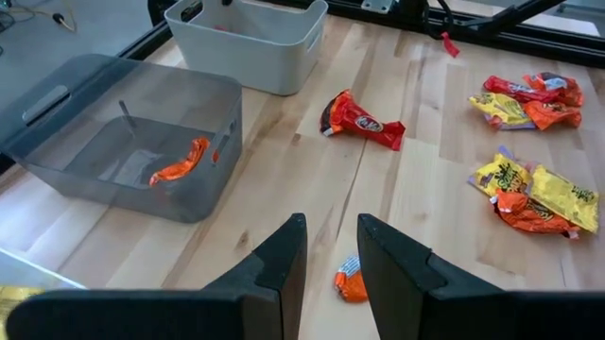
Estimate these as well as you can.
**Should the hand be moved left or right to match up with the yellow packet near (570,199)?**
right

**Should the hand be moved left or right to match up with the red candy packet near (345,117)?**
right

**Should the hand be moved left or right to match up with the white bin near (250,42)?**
left

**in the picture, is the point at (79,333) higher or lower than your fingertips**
lower

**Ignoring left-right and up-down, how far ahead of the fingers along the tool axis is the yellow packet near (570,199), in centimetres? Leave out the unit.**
19.8

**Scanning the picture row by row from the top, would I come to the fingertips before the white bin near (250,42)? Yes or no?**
no

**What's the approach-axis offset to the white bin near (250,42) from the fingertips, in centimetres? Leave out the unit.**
30.0

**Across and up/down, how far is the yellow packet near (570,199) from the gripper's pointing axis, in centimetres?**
27.2 to the right, 8.1 down

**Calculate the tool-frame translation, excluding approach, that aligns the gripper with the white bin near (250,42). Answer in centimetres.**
7.6 to the left, 7.8 up

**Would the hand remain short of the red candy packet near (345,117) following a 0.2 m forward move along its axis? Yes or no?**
yes

